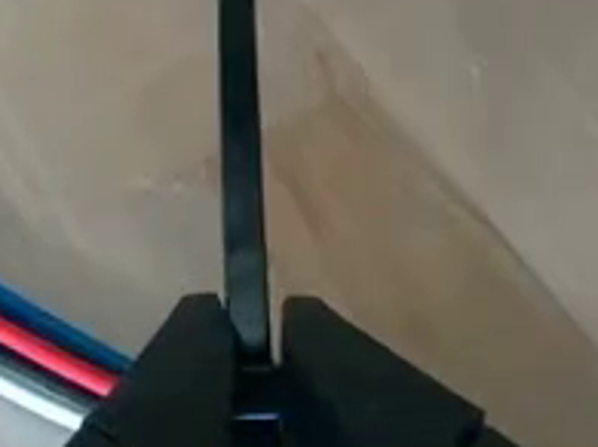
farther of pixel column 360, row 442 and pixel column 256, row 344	pixel column 256, row 344
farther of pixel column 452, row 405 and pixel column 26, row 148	pixel column 26, row 148
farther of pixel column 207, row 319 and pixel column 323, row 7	pixel column 323, row 7
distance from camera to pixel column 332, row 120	0.14 m
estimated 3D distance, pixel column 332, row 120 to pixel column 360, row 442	0.07 m
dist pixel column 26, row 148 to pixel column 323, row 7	0.05 m
